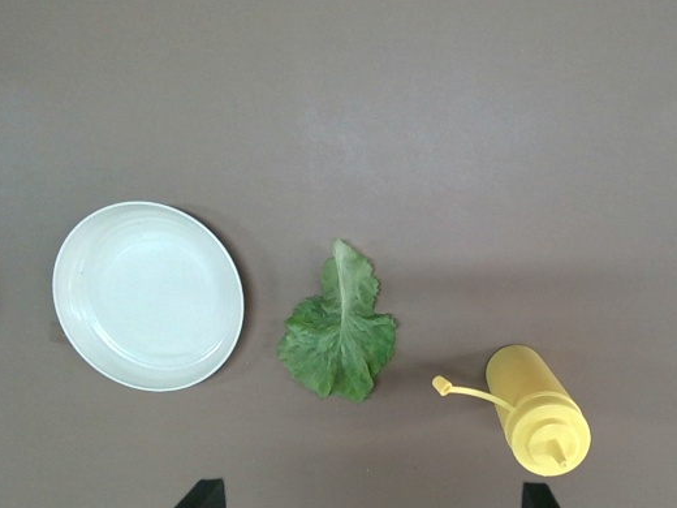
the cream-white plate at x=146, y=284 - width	200mm.
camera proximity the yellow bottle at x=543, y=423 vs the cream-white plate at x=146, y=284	The yellow bottle.
